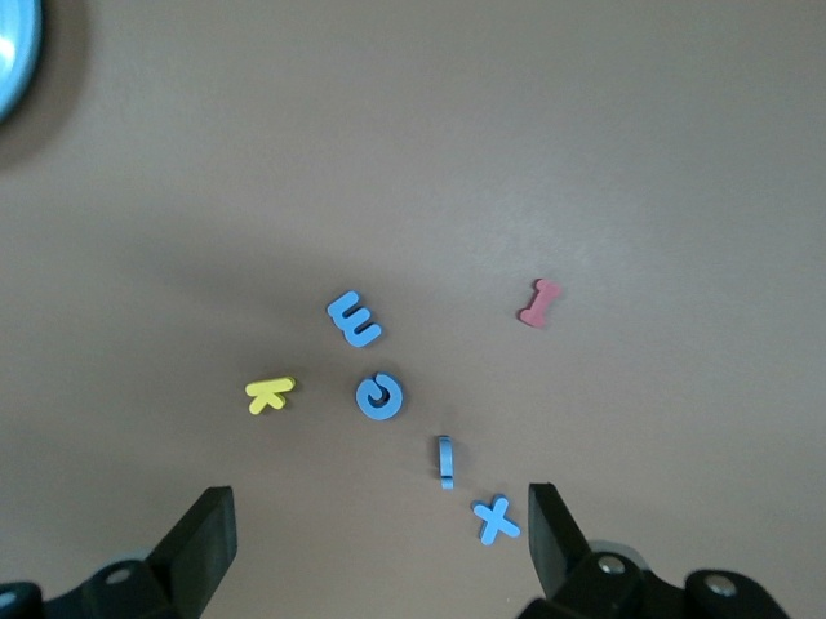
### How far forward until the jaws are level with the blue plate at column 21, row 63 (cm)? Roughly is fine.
About 19 cm.

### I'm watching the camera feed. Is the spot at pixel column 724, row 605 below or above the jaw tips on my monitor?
Below.

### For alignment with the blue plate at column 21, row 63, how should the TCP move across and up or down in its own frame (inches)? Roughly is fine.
Left: 10 in, up: 8 in.

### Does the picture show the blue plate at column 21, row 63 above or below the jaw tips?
Above.

